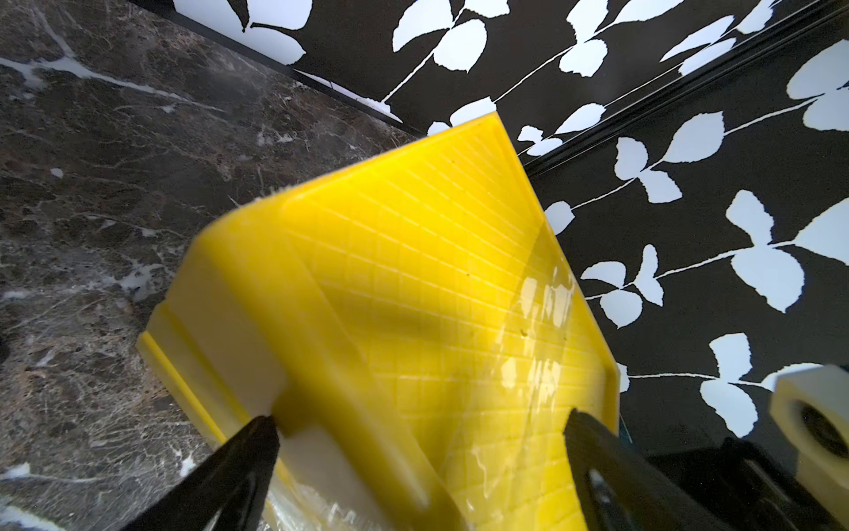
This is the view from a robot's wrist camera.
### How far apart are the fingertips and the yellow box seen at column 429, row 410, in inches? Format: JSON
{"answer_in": 1.5}

